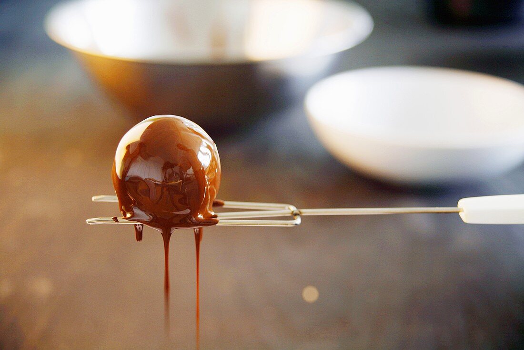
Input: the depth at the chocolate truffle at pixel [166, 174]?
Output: 19.1 centimeters.
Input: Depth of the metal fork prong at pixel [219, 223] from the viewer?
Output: 18.9 centimeters, roughly.
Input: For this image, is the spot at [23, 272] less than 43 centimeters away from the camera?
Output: yep
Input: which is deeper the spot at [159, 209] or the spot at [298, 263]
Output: The spot at [298, 263] is further.
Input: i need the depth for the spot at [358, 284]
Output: Looks like 24.6 centimeters.
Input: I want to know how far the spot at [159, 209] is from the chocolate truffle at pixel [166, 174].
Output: Estimated: 1.1 centimeters.
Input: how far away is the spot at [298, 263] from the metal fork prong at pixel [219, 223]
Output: I get 7.2 centimeters.
